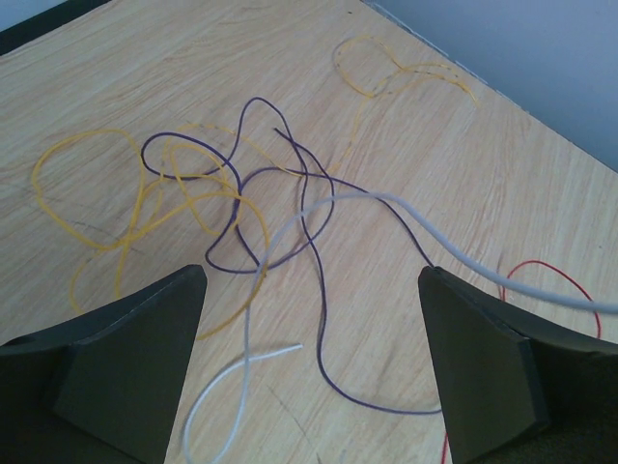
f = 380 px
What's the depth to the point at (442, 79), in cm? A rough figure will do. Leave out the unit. 40
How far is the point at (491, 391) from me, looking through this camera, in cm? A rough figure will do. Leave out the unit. 9
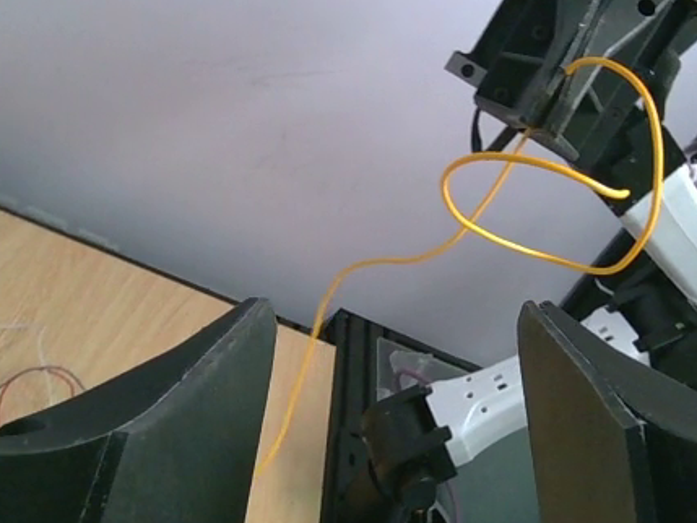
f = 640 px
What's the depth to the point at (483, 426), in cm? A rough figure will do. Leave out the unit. 55
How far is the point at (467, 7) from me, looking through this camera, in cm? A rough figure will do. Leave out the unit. 67
